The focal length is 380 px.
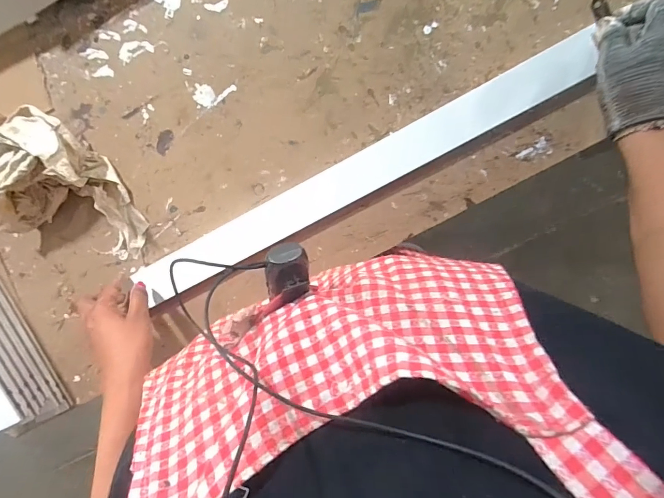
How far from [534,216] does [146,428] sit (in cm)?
146.4

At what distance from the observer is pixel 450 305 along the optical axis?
20.5 centimetres

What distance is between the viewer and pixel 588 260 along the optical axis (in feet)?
4.657

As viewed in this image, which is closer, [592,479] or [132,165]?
[592,479]

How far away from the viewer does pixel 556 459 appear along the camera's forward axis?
145mm

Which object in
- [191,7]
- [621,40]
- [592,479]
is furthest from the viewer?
[191,7]

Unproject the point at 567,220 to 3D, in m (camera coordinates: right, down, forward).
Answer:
(0.855, -0.106, 1.473)

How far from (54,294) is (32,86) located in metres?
0.285

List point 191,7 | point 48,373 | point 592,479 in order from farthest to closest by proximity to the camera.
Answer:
point 48,373 > point 191,7 > point 592,479

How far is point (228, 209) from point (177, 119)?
133mm

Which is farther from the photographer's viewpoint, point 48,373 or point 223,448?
point 48,373

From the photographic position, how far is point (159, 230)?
1.662ft

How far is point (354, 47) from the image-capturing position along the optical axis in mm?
474

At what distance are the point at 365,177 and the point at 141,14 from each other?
35.5 cm

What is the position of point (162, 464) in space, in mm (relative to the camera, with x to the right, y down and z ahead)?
(-82, 103, 177)

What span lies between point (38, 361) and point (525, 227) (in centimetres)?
145.4

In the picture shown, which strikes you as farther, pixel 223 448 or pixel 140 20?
pixel 140 20

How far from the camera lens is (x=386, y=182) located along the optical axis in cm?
48.1

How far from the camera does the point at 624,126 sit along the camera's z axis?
1.220 feet

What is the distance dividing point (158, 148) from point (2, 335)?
32.6cm

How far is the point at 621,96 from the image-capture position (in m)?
0.374

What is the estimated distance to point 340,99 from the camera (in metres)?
0.486

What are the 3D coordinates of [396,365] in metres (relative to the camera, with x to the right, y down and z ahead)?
(0.026, 0.049, 0.163)
